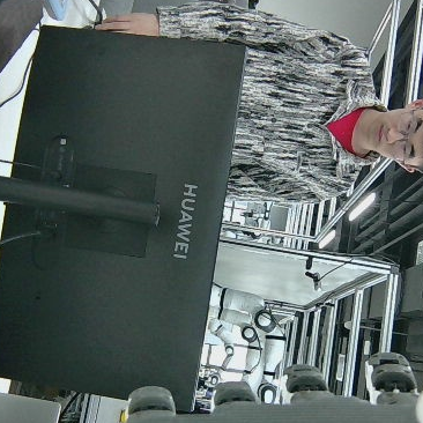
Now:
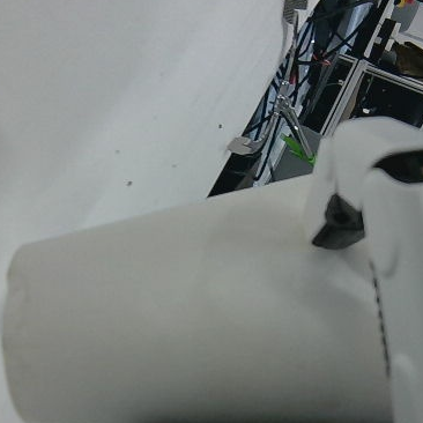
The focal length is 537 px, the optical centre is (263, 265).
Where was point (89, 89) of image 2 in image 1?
out of view
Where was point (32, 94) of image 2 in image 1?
out of view
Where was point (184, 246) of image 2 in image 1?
out of view
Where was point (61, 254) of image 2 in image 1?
out of view
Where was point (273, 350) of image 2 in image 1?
out of view
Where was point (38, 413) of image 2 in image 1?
out of view
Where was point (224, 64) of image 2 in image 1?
out of view
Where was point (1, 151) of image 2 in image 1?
out of view
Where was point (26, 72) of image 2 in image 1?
out of view
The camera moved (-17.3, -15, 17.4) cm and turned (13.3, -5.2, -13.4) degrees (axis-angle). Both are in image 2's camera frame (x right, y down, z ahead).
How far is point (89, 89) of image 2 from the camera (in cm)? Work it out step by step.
Same point in image 1: out of view, so can't triangulate
Estimated depth ≈ 25.2 cm
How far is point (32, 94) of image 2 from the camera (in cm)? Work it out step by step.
Same point in image 1: out of view, so can't triangulate
Estimated depth ≈ 21.4 cm
